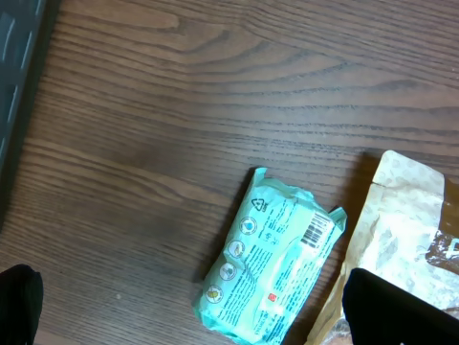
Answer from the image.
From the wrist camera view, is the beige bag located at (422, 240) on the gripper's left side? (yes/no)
No.
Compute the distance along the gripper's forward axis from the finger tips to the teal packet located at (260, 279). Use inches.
Approx. 3.9 inches.
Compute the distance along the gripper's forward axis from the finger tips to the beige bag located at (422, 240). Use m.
I'd say 0.088 meters.
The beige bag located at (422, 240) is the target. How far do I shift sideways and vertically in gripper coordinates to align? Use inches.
It's 5.9 inches right and 2.1 inches down.
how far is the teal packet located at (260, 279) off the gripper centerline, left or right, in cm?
Estimate: 5.3 centimeters right.
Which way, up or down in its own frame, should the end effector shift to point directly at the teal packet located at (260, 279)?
Move the gripper down.
